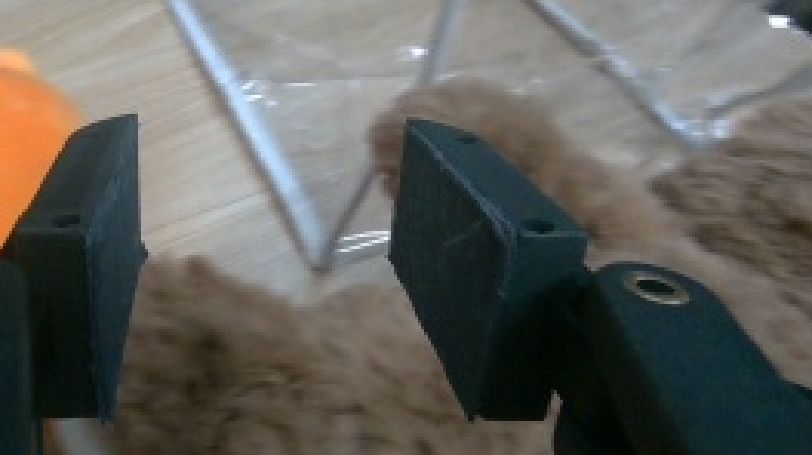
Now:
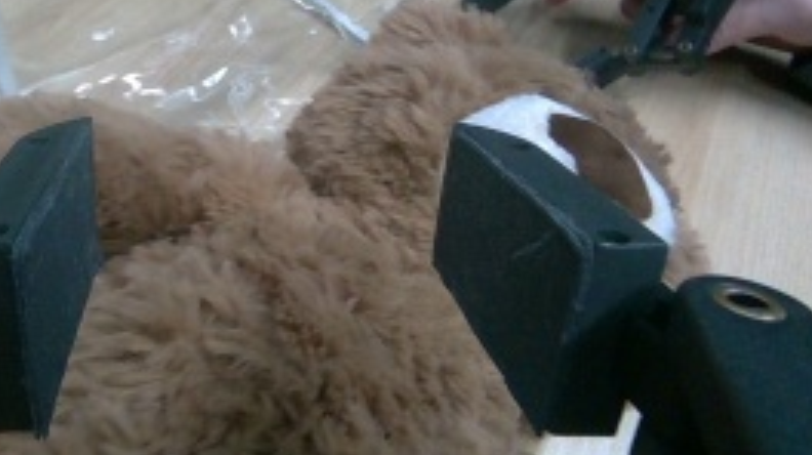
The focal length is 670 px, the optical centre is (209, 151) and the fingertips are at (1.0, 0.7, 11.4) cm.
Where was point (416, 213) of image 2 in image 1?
out of view
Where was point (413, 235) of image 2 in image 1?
[810, 312]
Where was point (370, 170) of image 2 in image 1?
[767, 240]
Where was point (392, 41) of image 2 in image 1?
[778, 130]
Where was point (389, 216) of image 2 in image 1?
[782, 288]
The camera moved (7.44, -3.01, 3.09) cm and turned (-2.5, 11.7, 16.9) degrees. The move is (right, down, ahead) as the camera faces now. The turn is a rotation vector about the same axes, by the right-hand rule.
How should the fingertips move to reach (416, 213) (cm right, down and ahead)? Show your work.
Same point in image 1: out of view, so can't triangulate
Estimated depth ~ 18.2 cm
Right of the camera = (x - centre x) * depth / focal length = (416 - 209) * 18.2 / 670 = 5.6 cm
Down from the camera = (y - centre y) * depth / focal length = (213 - 151) * 18.2 / 670 = 1.7 cm
From the fingertips = (right, down, depth) - fingertips = (5.6, 1.7, 18.2) - (1.0, 0.7, 11.4) = (4.6, 1.0, 6.8) cm
Is that point where the fingertips would close? no
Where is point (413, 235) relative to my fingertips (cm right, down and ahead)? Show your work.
Same point in image 1: (810, 312)
Lens distortion: small
Corrected for the turn = (810, 312) rotated by (2.5, -11.7, -16.9) degrees = (611, 125)
Parallax in x = 611 - 413 = 198 px
Pixels from centre = 611 - 209 = 402 px
Depth = (focal length * move right - pixels from centre * move ahead) / parallax = (670 * 7.44 - 402 * 3.09) / 198 = (4984.8 - 1242.18) / 198 = 3742.62 / 198 = 18.9 cm
Right of the camera = (x - centre x) * depth / focal length = (413 - 209) * 18.9 / 670 = 5.8 cm
Down from the camera = (y - centre y) * depth / focal length = (235 - 151) * 18.9 / 670 = 2.4 cm
From the fingertips = (right, down, depth) - fingertips = (5.8, 2.4, 18.9) - (1.0, 0.7, 11.4) = (4.8, 1.7, 7.5) cm
Is that point where the fingertips would close? no
